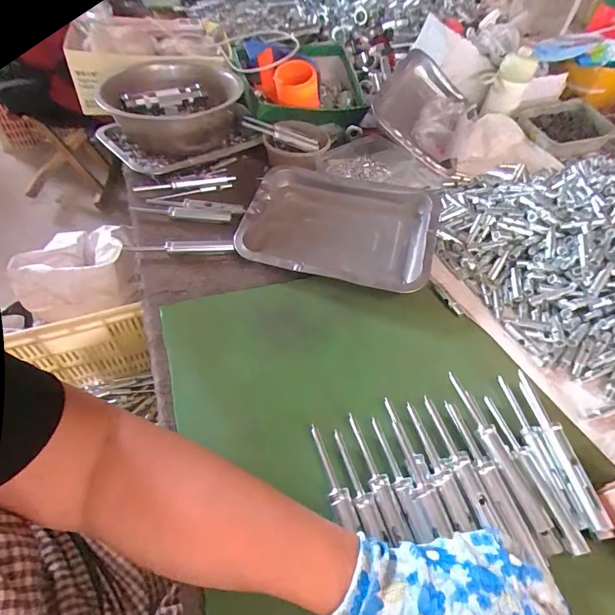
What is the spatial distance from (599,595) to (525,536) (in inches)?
2.80

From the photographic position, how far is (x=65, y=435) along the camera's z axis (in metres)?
0.266

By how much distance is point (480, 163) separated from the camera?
2.341 ft

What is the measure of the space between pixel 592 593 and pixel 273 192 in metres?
0.549

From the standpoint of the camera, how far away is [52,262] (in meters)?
0.910

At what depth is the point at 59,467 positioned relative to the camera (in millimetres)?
261

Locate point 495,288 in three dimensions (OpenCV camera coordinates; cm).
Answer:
(25.2, -2.5, 51.2)

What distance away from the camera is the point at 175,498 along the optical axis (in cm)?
27.1

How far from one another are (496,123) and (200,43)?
23.48 inches

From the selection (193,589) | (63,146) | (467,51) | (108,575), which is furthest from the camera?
(63,146)

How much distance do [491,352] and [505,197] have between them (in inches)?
10.94

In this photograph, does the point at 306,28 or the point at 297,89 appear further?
the point at 306,28

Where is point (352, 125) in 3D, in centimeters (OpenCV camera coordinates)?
(8.7, -35.1, 73.3)

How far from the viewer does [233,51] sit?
67.6cm

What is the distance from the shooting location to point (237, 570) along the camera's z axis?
253mm

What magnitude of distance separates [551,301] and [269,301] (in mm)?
354

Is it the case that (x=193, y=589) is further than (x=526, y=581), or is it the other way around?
(x=193, y=589)

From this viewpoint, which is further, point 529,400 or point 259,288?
point 259,288

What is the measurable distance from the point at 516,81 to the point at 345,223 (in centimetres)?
50.9

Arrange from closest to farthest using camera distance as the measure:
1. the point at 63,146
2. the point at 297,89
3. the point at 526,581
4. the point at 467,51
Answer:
the point at 526,581, the point at 297,89, the point at 467,51, the point at 63,146

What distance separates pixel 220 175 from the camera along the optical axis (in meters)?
0.612

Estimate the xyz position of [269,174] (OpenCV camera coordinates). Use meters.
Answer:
(-0.058, -0.204, 0.582)

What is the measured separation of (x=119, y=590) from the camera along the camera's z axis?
387mm
